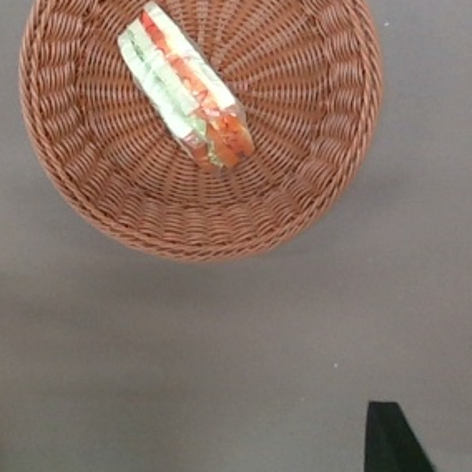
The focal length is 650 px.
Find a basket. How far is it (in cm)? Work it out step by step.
Location: (83, 172)
Endpoints: (20, 77), (383, 77)
Size in the image = 383 - 20 = 363 px
True size ~ 29.2 cm
Depth = focal length * true size / size in the image = 650 * 29.2 / 363 = 52.3 cm
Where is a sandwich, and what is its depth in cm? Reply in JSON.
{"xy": [181, 87], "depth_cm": 47.0}
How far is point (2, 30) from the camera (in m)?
0.566
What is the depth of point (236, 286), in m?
0.622
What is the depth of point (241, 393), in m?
0.651
